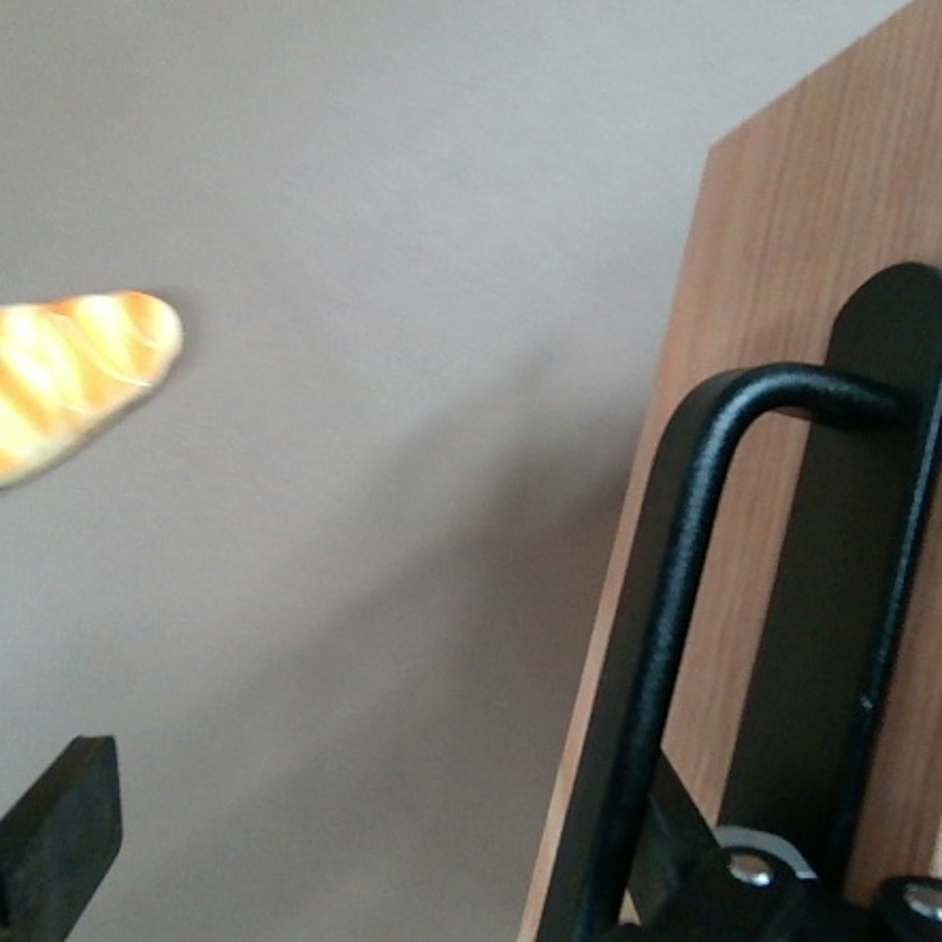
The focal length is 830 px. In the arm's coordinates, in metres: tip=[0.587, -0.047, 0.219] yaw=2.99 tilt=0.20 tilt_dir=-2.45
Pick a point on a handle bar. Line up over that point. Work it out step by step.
Handle bar: pixel (670, 623)
Where the gripper would land: (325, 553)
Offset right in the image: about 0.043 m
Offset up in the image: about 0.026 m (measured parallel to the ground, though from here the point appears below the landing spot)
Image right, in the arm's axes = (cos(yaw), sin(yaw)) = (cos(2.99), sin(2.99)) = (-0.989, 0.151)
Image up, in the arm's axes = (-sin(yaw), cos(yaw)) = (-0.151, -0.989)
Move = offset right * image right + offset up * image up = 0.043 * (-0.989, 0.151) + 0.026 * (-0.151, -0.989) = (-0.046, -0.019) m
Goal = tip + move = (0.587, -0.047) + (-0.046, -0.019) = (0.541, -0.066) m
Distance to move = sqrt((-0.046)^2 + (-0.019)^2) = 0.050 m
Lined up to begin with (within 0.02 m)? 0.050 >= 0.02, so no
